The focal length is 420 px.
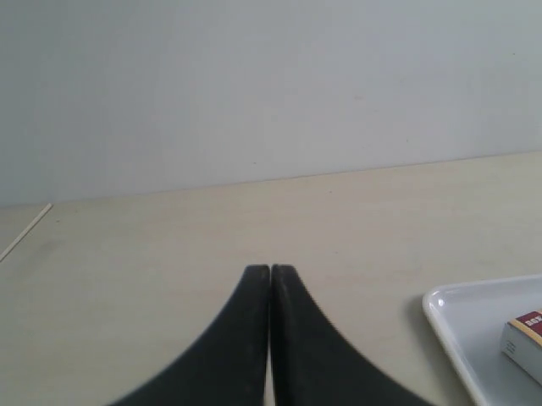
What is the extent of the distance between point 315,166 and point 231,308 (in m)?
0.633

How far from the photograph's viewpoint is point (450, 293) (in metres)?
0.404

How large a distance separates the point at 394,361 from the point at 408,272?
123mm

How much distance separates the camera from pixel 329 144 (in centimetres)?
69.7

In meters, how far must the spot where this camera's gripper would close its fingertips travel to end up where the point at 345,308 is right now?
0.315

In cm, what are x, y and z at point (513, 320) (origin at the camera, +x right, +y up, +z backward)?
(19.0, -10.6, -32.7)

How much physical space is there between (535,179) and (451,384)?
0.407 meters

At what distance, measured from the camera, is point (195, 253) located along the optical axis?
1.761 ft

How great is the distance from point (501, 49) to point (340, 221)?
1.193ft

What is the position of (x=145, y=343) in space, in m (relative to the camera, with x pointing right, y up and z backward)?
(-0.119, -0.153, -0.402)

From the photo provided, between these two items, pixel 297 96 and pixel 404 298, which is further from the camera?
pixel 297 96

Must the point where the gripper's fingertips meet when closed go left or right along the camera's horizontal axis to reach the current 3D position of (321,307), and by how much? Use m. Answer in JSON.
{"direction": "right", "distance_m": 0.050}

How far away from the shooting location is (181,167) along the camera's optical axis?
2.326 ft

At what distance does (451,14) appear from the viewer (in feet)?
1.998

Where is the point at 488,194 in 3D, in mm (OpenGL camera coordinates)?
(303, -15, -582)

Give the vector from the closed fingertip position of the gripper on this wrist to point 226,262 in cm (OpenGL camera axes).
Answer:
(-5.4, -6.4, -38.9)

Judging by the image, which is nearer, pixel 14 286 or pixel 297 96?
pixel 14 286

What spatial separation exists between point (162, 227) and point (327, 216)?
24.0 centimetres

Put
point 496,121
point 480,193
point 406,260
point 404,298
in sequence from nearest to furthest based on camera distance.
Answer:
point 404,298 → point 406,260 → point 480,193 → point 496,121

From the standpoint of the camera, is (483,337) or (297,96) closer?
(483,337)

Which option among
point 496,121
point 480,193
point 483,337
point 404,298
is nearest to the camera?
point 483,337

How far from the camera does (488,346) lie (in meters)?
0.350

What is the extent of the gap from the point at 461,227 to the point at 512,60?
0.992 ft

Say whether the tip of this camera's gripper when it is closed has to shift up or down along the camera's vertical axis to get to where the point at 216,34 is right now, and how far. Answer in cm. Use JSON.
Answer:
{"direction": "up", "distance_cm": 25.1}

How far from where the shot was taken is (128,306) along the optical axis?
0.455 meters

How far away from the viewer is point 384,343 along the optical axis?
367 mm

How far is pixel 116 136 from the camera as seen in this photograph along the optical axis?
0.681 meters
